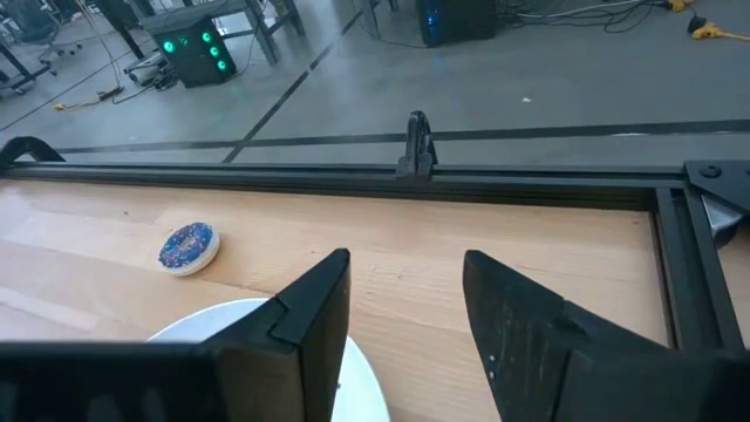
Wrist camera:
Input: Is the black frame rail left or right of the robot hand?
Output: Right.
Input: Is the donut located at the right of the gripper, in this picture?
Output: No.
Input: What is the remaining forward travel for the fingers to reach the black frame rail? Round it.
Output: 11 centimeters.
